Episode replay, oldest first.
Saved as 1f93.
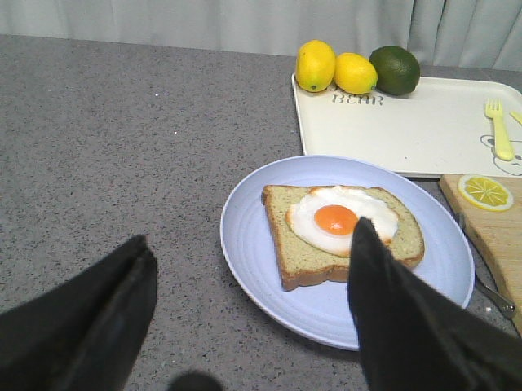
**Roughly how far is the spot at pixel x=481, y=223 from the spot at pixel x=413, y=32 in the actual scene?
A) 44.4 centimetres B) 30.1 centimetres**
A)

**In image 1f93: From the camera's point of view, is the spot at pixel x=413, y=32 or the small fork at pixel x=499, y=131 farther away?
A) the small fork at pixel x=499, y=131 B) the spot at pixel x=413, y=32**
B)

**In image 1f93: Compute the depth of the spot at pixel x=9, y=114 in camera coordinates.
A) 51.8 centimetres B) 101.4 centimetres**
A)

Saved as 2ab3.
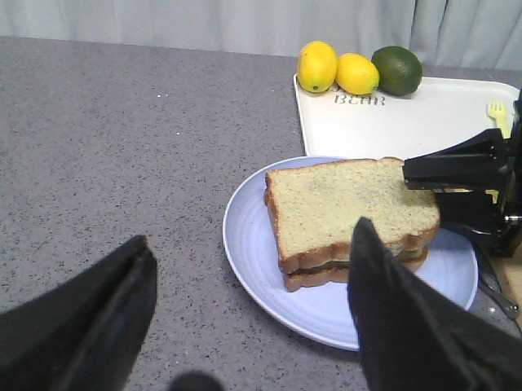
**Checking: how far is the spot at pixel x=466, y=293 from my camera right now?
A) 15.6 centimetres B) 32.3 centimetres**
B)

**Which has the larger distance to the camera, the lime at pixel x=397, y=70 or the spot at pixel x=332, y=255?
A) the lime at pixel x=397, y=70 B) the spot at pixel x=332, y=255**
A)

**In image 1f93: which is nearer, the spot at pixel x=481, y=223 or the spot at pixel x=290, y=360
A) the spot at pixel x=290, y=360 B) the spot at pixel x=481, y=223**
A)

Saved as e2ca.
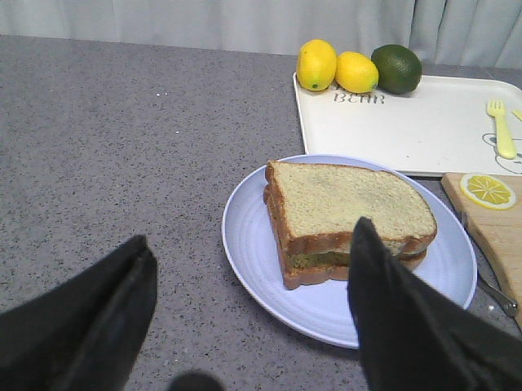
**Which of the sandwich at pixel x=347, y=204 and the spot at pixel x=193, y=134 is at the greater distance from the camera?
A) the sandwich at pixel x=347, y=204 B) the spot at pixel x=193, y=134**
B)

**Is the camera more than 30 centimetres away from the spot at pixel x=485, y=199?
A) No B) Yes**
B)

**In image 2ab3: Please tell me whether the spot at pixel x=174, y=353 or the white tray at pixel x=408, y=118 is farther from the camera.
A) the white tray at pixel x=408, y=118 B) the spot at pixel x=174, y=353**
A)

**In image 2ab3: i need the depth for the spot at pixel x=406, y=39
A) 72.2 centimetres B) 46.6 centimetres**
A)

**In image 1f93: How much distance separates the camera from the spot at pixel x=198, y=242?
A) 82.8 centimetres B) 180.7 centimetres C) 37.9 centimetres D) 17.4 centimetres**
C)

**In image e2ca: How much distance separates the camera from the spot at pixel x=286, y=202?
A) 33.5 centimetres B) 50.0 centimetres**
A)

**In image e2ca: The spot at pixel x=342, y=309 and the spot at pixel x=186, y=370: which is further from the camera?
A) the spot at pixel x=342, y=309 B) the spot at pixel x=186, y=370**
A)

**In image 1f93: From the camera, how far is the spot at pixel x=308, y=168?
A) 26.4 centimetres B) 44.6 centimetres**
B)

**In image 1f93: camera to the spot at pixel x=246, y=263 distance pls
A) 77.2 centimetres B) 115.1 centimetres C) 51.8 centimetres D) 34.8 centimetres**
D)

